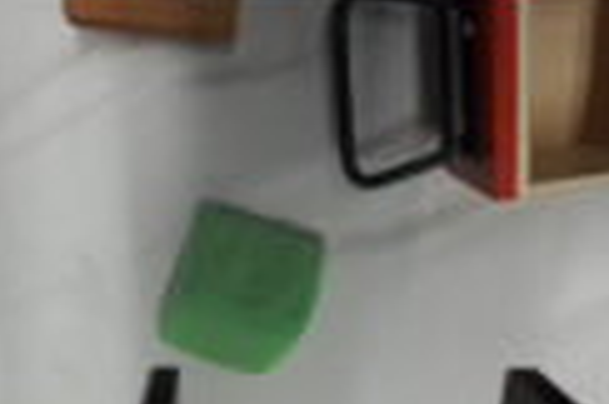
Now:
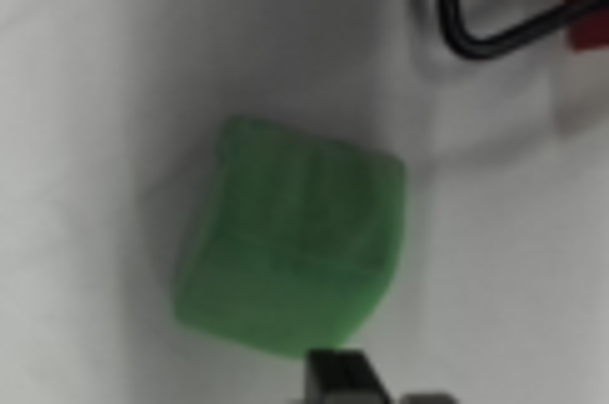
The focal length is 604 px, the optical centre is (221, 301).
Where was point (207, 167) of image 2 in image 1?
[186, 235]
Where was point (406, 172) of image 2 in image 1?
[326, 250]
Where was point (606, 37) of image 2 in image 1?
[461, 176]
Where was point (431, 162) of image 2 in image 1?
[347, 242]
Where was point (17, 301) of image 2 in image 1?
[46, 318]
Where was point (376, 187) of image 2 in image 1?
[302, 261]
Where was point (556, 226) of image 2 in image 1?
[436, 293]
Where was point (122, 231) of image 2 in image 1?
[123, 275]
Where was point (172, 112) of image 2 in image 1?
[164, 196]
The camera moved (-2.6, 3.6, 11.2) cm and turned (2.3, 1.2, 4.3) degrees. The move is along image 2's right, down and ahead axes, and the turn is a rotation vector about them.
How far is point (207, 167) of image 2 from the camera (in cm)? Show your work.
In image 1: (186, 235)
Lens distortion: small
With the camera's turn undone = (186, 235) rotated by (-2.3, -1.2, -4.3) degrees = (170, 263)
Shift in y = 263 - 167 = 96 px
Pixels from centre = 263 - 301 = -38 px
Depth = (focal length * move down - pixels from centre * move ahead) / shift = (604 * 3.6 - (-38) * 11.2) / 96 = (2174.4 - (-425.6)) / 96 = 2600 / 96 = 27.1 cm
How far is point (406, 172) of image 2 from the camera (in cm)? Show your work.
In image 1: (326, 250)
Lens distortion: small
With the camera's turn undone = (326, 250) rotated by (-2.3, -1.2, -4.3) degrees = (310, 267)
Shift in x = 310 - 406 = -96 px
Pixels from centre = 310 - 221 = 89 px
Depth = (focal length * move right - pixels from centre * move ahead) / shift = (604 * (-2.6) - 89 * 11.2) / (-96) = (-1570.4 - 996.8) / (-96) = -2567.2 / (-96) = 26.7 cm
